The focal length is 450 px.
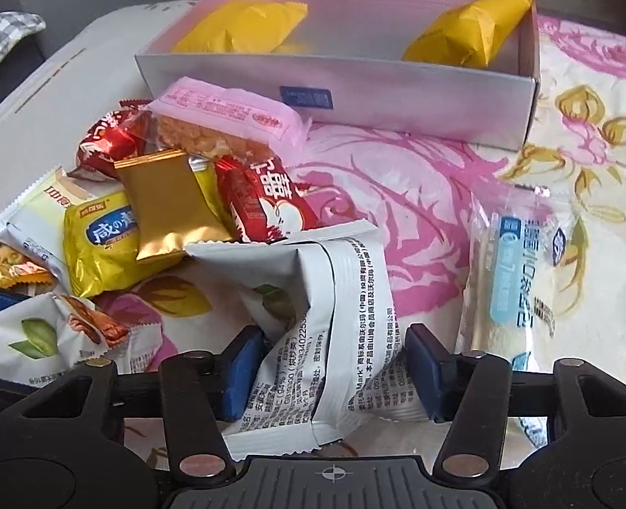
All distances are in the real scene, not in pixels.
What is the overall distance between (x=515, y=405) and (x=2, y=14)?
62.6 cm

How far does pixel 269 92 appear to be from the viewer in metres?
0.250

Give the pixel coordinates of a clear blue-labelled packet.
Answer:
(514,268)

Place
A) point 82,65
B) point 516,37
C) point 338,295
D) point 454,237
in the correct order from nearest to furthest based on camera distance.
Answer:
1. point 338,295
2. point 454,237
3. point 516,37
4. point 82,65

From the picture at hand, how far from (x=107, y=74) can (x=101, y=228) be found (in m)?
0.233

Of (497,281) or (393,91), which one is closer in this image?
(497,281)

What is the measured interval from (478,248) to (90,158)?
0.213m

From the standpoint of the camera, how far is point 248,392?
0.383 feet

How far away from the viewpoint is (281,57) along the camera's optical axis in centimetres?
22.8

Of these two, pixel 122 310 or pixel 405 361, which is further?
pixel 122 310

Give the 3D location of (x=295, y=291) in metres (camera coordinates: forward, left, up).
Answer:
(0.133, 0.005, -0.011)

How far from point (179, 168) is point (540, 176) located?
18.6 cm

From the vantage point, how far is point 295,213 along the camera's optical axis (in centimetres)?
19.3

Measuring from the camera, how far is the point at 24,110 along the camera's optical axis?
0.348m

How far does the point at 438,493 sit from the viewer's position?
4.9 centimetres

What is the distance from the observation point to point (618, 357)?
150 mm

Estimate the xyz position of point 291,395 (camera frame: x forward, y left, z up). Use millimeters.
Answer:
(120, 6, -39)

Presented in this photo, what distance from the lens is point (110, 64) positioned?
14.31 inches
